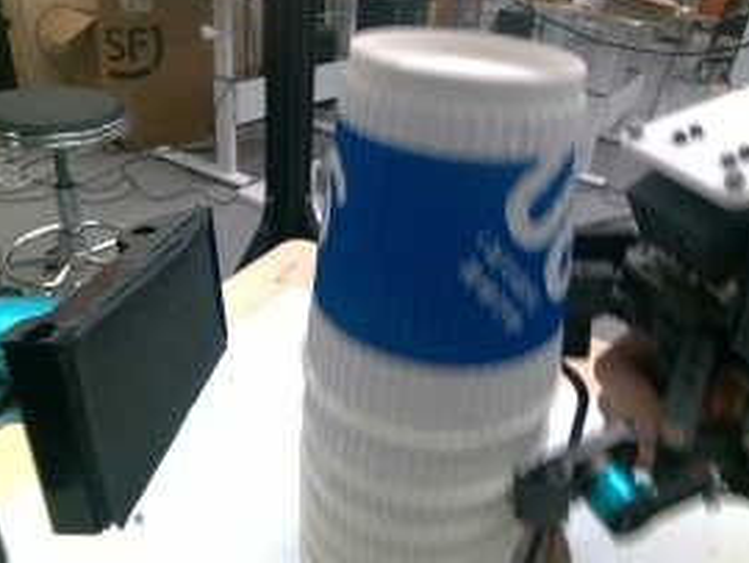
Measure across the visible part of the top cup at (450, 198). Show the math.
Actual size ≈ 6.0 cm
Endpoints: (331, 186), (573, 211)
Apparent size = sqrt((573 - 331)^2 + (211 - 186)^2) = 243 px
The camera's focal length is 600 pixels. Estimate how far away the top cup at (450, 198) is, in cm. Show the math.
Distance from the camera = focal length * actual size / apparent size = 600 * 6.0 / 243 = 14.8 cm
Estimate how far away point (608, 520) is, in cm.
16.3
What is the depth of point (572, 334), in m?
0.251
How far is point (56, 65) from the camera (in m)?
2.290
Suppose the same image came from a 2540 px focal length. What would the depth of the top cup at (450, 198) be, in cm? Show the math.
Distance from the camera = focal length * actual size / apparent size = 2540 * 6.0 / 243 = 62.7 cm
